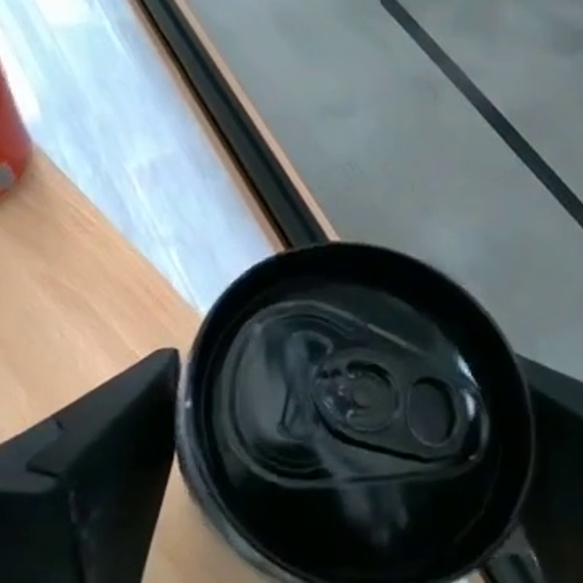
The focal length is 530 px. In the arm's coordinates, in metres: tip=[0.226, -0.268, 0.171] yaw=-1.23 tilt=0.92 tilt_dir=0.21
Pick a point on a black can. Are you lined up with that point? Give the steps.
Black can: pixel (353, 413)
Where the gripper would land if lowered vertically: (326, 382)
Gap right in the image ≈ -0.001 m
Gap up in the image ≈ -0.015 m
Image right, in the arm's axes = (cos(yaw), sin(yaw)) = (cos(-1.23), sin(-1.23)) = (0.334, -0.942)
Image up, in the arm's axes = (-sin(yaw), cos(yaw)) = (0.942, 0.334)
Move = gap right · image right + gap up · image up = -0.001 · (0.334, -0.942) + (-0.015) · (0.942, 0.334) = (-0.014, -0.004) m
Goal = tip + move = (0.226, -0.268) + (-0.014, -0.004) = (0.212, -0.272) m
Length of the move = √((-0.014)² + (-0.004)²) = 0.015 m
Lined up (within 0.02 m)? 0.015 < 0.02, so yes
